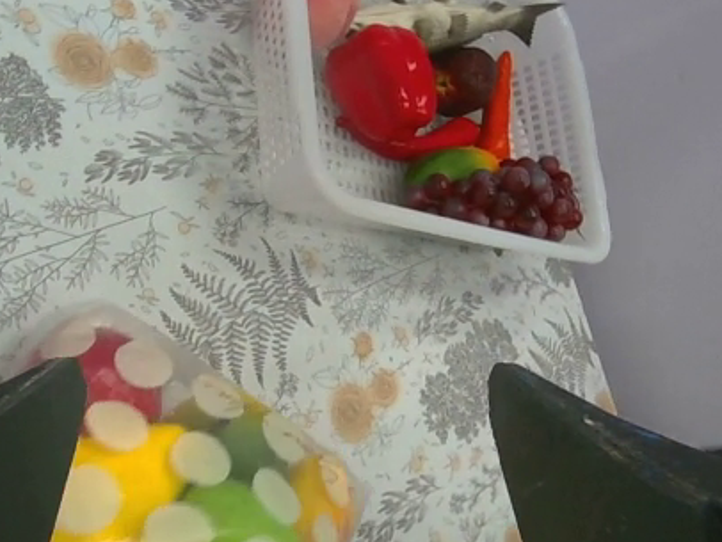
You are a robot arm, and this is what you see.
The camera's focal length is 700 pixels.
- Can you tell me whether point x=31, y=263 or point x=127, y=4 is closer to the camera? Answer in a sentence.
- Point x=31, y=263 and point x=127, y=4 differ in depth, and the closer of them is point x=31, y=263.
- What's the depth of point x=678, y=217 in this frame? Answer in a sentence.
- The camera is separated from point x=678, y=217 by 75.7 centimeters.
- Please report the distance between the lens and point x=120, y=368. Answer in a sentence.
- The distance between the lens and point x=120, y=368 is 32.8 centimeters.
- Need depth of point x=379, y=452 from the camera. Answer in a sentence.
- Point x=379, y=452 lies at roughly 54.1 centimeters from the camera.
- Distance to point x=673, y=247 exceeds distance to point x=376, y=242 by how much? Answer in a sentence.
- Point x=673, y=247 sits deeper in the scene than point x=376, y=242, by 17.0 centimeters.
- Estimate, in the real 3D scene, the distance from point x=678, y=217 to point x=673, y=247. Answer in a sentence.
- The distance of point x=678, y=217 from point x=673, y=247 is about 3.2 centimeters.
